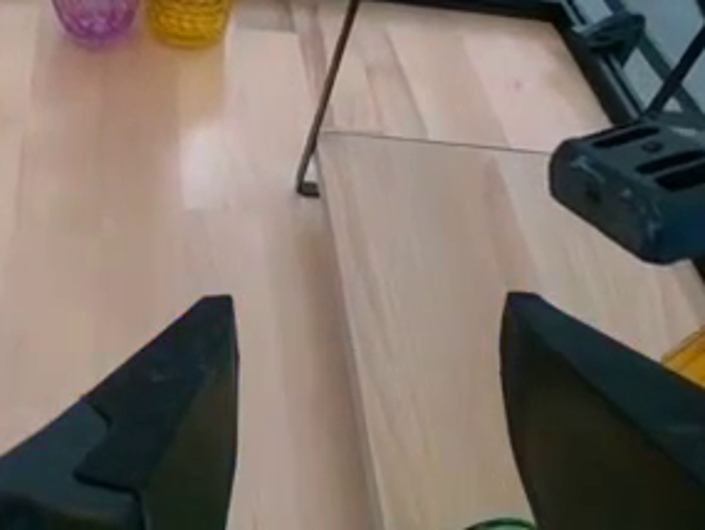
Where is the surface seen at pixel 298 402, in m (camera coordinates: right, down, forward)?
(-0.028, 0.067, 0.402)

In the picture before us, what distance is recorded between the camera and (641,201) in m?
0.223

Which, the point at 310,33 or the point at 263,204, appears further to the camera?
the point at 310,33

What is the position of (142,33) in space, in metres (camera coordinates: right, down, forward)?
(-0.152, -0.167, 0.560)

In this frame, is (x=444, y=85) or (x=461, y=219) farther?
(x=444, y=85)

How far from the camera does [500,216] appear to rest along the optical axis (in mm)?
461

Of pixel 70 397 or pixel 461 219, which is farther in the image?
pixel 461 219

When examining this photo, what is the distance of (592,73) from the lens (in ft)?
2.175

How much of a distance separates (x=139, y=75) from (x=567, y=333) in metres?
0.486

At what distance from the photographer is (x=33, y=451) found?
0.209ft

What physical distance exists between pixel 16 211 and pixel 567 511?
0.403m

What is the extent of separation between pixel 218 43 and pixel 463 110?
18.7cm

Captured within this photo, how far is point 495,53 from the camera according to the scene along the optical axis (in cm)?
66.0

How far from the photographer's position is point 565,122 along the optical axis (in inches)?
24.40

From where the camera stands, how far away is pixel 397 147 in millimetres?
476

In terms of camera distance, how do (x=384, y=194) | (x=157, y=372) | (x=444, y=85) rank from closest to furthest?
(x=157, y=372) < (x=384, y=194) < (x=444, y=85)

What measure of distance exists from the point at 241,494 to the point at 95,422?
31.0 cm

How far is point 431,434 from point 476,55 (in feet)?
1.263

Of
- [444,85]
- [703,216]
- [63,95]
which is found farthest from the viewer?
[444,85]

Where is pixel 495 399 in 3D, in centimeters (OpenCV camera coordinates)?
(6.5, 6.1, 38.0)

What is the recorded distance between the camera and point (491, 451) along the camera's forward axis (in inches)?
14.22

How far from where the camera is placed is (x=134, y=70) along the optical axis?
0.531 metres

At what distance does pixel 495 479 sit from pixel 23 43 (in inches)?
16.09
